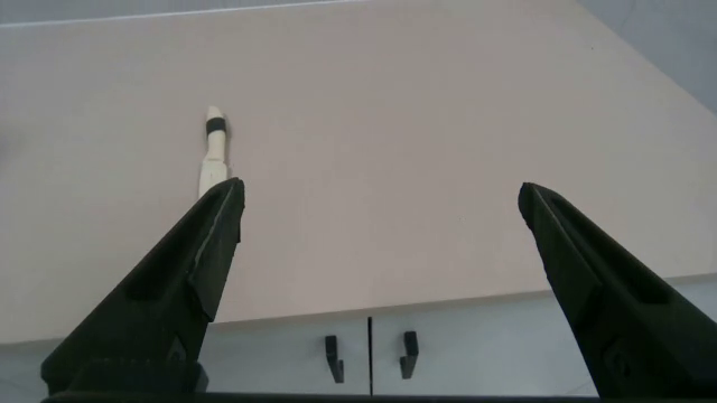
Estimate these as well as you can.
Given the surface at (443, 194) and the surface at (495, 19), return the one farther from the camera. the surface at (495, 19)
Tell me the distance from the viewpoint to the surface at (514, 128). 42.4 cm
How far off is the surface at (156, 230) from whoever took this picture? 36.3 cm
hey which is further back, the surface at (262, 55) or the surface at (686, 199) the surface at (262, 55)
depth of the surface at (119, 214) 37.5 cm
